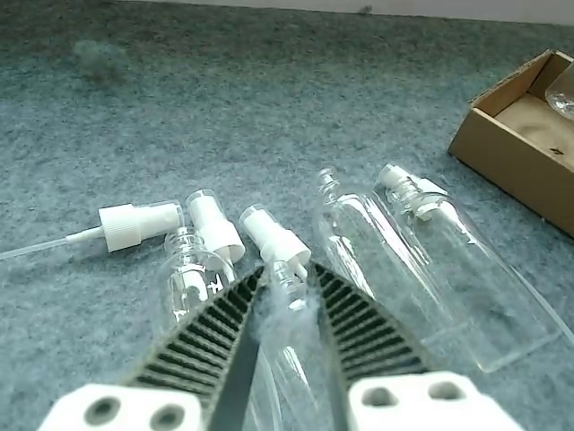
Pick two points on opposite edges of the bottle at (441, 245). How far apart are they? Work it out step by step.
True span: about 13.3 cm
Edges: (382, 171), (527, 352)
Span in the image = sqrt((527 - 382)^2 + (352 - 171)^2) = 232 px
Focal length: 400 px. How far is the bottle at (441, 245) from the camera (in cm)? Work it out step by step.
Distance from the camera = focal length * true span / span in the image = 400 * 13.3 / 232 = 22.9 cm
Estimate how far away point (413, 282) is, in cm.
23.3
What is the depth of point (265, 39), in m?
0.380
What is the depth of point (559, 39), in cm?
48.1
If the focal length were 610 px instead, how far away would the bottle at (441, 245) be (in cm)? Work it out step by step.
Distance from the camera = focal length * true span / span in the image = 610 * 13.3 / 232 = 35.0 cm
